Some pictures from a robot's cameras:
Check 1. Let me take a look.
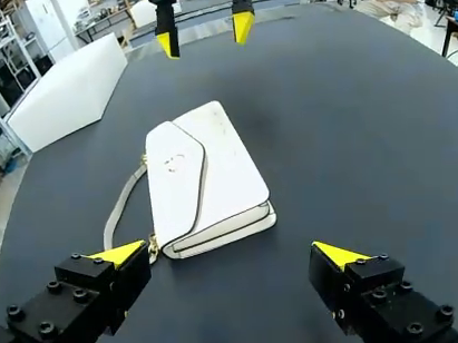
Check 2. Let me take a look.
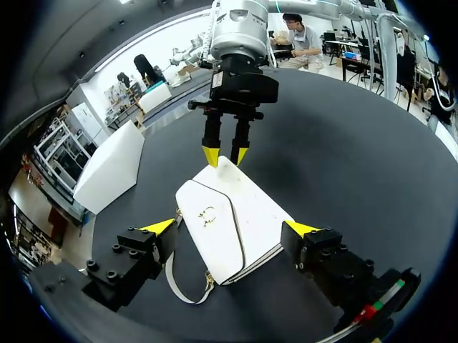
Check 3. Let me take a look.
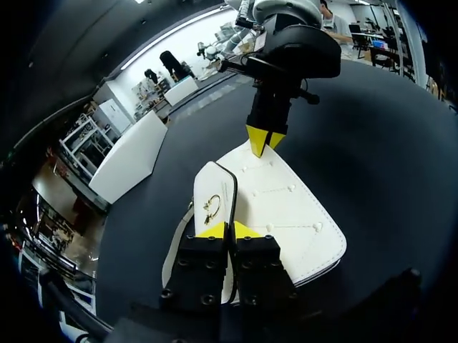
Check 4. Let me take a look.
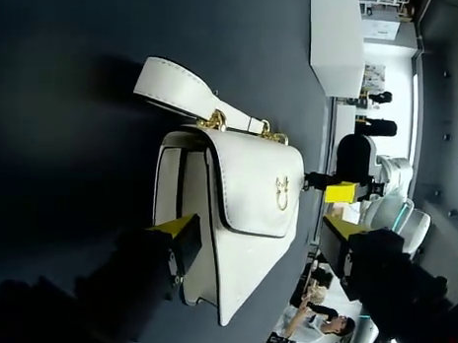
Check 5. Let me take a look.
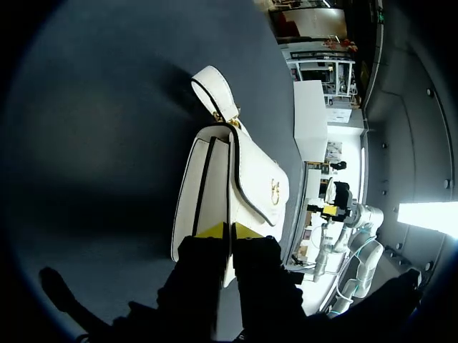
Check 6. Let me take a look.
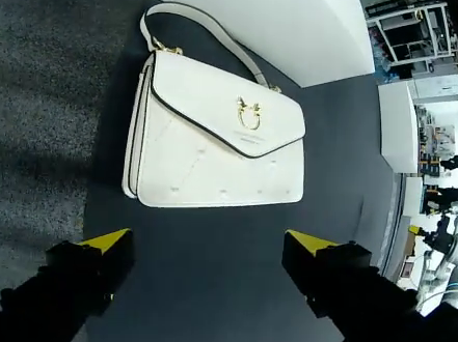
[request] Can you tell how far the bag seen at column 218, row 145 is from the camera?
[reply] 194 millimetres
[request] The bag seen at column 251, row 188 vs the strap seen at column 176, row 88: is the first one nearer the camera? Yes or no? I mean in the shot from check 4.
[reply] no
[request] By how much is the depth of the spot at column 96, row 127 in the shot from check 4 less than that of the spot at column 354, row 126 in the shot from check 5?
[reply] 3664 millimetres
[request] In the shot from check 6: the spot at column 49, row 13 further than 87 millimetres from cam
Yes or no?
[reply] yes
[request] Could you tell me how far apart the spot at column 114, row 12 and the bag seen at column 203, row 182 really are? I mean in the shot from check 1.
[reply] 5919 millimetres
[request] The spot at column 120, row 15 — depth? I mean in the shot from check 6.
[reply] 181 millimetres
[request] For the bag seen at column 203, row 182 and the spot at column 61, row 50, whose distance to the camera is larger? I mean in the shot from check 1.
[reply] the spot at column 61, row 50
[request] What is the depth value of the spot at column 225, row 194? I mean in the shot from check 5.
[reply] 117 millimetres
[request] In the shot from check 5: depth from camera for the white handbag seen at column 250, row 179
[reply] 127 millimetres
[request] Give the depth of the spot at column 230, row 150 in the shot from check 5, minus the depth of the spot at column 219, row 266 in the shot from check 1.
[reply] -139 millimetres
